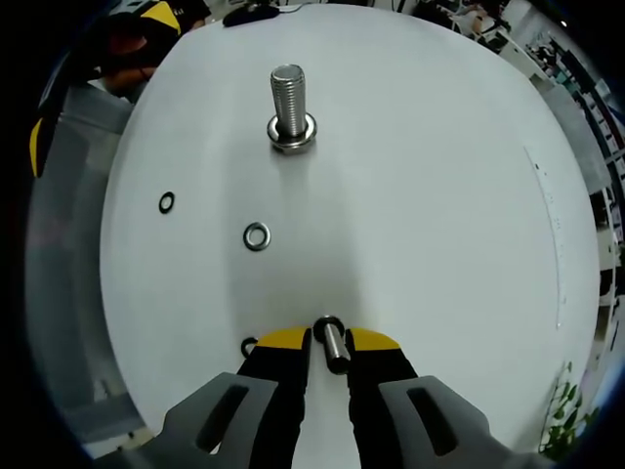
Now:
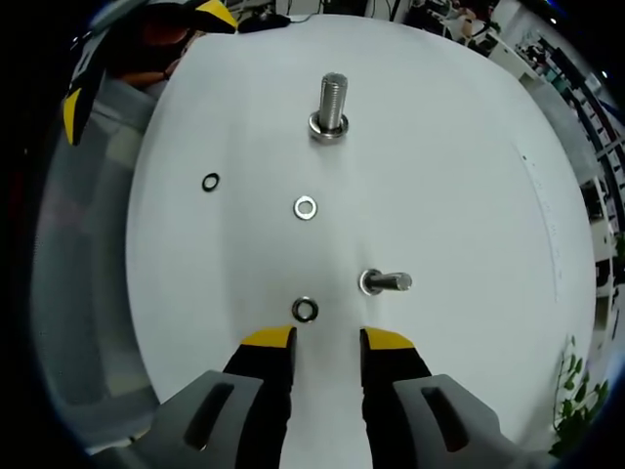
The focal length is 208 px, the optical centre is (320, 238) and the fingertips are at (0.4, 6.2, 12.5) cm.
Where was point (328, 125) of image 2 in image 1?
[290, 131]
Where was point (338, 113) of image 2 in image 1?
[300, 116]
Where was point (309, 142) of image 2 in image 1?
[270, 152]
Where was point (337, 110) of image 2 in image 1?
[298, 113]
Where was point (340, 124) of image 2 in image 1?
[304, 129]
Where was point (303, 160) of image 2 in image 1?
[264, 175]
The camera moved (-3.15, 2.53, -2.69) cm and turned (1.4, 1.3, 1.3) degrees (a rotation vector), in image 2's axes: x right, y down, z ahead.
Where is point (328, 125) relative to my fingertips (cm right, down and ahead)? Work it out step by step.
Same point in image 1: (290, 131)
Lens distortion: too large to triangulate
Depth ≈ 15.6 cm
Right of the camera ≈ 0.7 cm
Down from the camera ≈ -9.5 cm
Offset = (right, down, depth) - fingertips = (0.7, -9.5, 15.6) - (0.4, 6.2, 12.5) = (0.3, -15.7, 3.1) cm
Between the fingers? no
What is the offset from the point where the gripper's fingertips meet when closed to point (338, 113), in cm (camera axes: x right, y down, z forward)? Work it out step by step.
Same point in image 1: (300, 116)
Lens distortion: too large to triangulate
Depth ≈ 14.5 cm
Right of the camera ≈ 1.5 cm
Down from the camera ≈ -10.0 cm
Offset = (right, down, depth) - fingertips = (1.5, -10.0, 14.5) - (0.4, 6.2, 12.5) = (1.1, -16.2, 2.0) cm
Between the fingers? no
